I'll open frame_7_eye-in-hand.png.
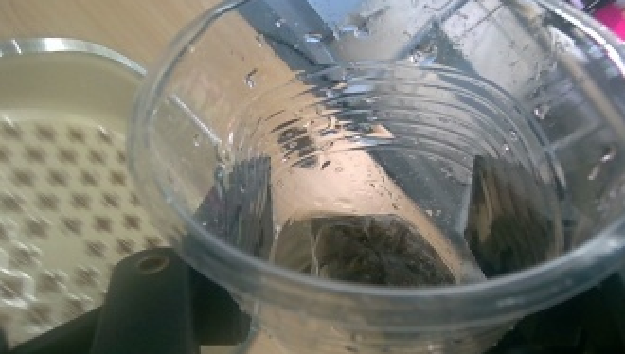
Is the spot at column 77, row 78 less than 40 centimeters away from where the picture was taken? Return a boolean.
true
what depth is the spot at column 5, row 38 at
28.9 centimeters
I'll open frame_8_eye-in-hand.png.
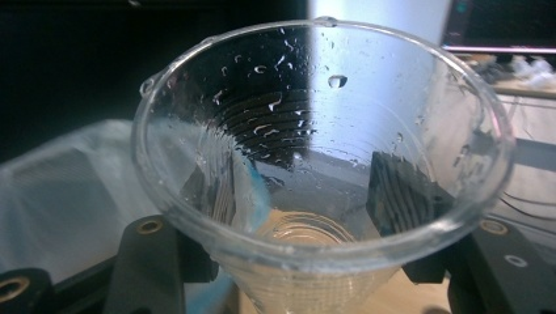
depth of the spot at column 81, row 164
31.0 centimeters
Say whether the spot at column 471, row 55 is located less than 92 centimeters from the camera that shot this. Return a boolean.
false
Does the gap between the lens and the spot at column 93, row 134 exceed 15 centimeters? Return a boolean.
true
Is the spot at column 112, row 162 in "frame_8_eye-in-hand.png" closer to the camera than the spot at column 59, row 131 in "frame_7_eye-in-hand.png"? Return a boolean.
false
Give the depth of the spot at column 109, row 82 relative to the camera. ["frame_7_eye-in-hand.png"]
18.3 centimeters
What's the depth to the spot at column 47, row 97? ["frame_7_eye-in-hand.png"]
17.5 centimeters
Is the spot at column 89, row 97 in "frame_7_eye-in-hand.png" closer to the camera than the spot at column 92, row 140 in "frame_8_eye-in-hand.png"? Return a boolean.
true
